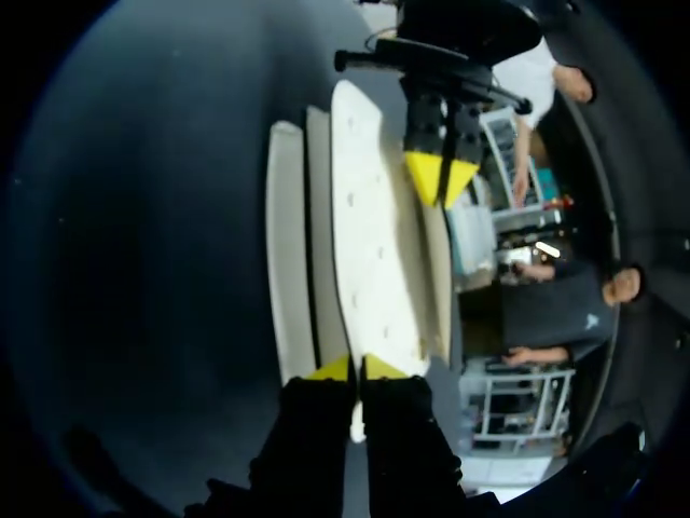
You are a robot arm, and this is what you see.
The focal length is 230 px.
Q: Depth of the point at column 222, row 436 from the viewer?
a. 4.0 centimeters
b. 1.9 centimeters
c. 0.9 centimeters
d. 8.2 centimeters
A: d. 8.2 centimeters
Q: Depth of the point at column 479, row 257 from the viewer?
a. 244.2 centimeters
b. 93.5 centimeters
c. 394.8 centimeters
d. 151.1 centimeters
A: d. 151.1 centimeters
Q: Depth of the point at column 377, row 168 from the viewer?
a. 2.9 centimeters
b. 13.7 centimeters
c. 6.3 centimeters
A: b. 13.7 centimeters
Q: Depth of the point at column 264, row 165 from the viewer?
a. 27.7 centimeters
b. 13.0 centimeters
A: b. 13.0 centimeters
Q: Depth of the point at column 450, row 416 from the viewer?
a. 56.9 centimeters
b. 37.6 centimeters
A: b. 37.6 centimeters
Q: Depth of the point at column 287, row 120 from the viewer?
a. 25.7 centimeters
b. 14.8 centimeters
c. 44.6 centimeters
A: b. 14.8 centimeters
